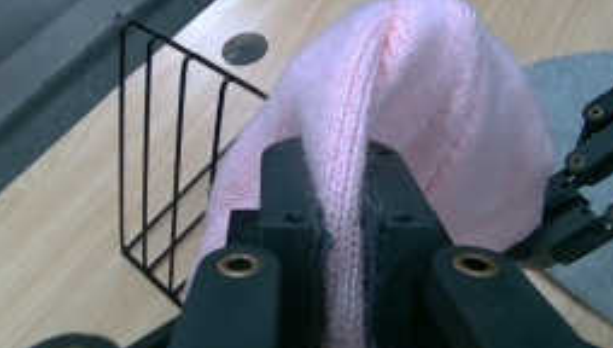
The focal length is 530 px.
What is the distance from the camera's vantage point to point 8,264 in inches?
17.05

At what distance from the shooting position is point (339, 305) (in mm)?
85

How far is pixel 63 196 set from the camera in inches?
18.31

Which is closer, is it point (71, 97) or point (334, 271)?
point (334, 271)

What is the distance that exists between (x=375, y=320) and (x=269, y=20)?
515mm

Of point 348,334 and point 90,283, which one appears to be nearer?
point 348,334

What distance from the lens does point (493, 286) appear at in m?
0.068

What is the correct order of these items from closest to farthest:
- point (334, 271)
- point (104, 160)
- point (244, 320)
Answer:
point (244, 320)
point (334, 271)
point (104, 160)

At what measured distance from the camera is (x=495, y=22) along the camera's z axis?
1.705 feet

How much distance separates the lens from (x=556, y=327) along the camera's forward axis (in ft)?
0.201

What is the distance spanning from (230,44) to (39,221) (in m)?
0.258

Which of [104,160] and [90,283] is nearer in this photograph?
[90,283]

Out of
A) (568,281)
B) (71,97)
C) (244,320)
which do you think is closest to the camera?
(244,320)

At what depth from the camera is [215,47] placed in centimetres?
55.0

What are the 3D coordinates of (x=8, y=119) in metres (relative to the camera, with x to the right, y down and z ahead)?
(-0.792, -0.144, 1.334)

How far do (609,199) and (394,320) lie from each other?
0.385 m

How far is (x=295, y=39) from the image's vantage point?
541mm

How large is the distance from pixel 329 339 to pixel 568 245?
0.551ft

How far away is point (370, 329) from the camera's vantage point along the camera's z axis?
0.086 meters

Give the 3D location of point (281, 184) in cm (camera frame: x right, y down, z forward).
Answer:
(-0.4, 0.2, 8.9)

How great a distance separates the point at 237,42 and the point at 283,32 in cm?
5.0

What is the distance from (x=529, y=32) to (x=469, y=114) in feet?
1.423

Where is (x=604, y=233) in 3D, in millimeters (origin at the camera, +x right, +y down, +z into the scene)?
(118, 23, 215)
